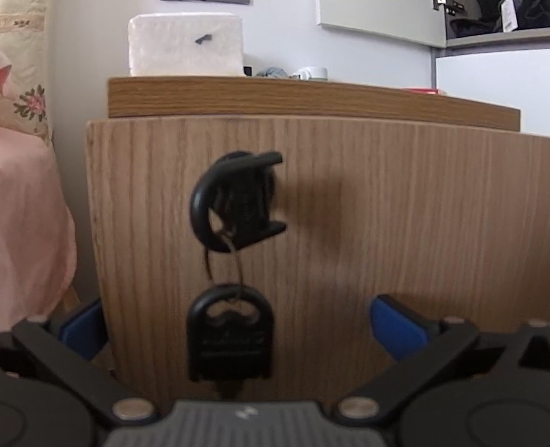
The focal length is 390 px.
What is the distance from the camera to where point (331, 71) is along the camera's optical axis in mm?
749

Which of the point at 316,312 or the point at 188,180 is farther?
the point at 316,312

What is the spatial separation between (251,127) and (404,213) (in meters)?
0.064

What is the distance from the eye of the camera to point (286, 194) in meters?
0.115

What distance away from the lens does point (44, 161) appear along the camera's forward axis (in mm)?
386

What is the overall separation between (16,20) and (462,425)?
2.044 ft

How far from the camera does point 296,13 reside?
69.0 cm

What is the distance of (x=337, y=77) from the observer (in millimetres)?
757

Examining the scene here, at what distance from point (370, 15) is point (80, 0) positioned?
1.931 ft

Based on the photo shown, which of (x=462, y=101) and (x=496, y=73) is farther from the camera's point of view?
(x=496, y=73)

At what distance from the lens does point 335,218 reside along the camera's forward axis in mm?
122

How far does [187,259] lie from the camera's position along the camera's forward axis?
11.6 centimetres

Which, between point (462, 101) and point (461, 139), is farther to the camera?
point (462, 101)

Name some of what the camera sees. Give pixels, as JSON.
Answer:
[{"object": "hanging fob", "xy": [230, 345]}]

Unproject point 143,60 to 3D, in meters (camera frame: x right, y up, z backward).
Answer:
(-0.097, 0.121, -0.254)

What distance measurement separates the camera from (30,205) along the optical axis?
11.93 inches

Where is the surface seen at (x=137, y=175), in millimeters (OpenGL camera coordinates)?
(-39, 14, -104)

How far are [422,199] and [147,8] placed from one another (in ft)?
2.148
